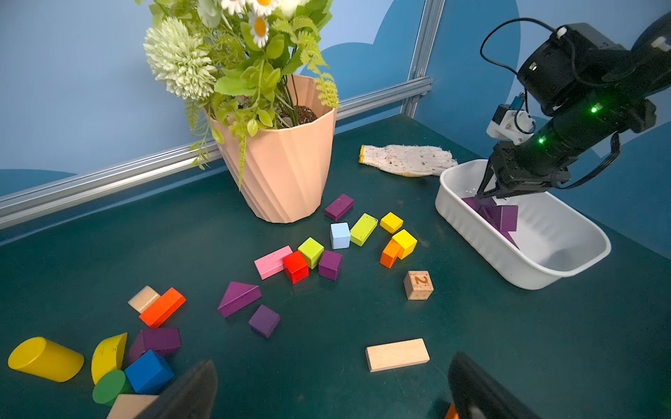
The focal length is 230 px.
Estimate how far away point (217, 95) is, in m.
0.257
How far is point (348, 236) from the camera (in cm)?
38.3
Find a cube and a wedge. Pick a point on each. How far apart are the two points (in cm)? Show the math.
Cube: pixel (330, 264), depth ~ 34.7 cm
Wedge: pixel (238, 298), depth ~ 31.4 cm
Gap in the image plane ~ 12.9 cm
Depth gap = 34.7 - 31.4 = 3.3 cm
Straight-line distance = sqrt(gap in the image plane**2 + depth gap**2) = sqrt(12.9**2 + 3.3**2) = 13.3 cm
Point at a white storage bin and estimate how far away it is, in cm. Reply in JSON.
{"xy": [522, 279], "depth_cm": 34.7}
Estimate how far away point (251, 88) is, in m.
0.236
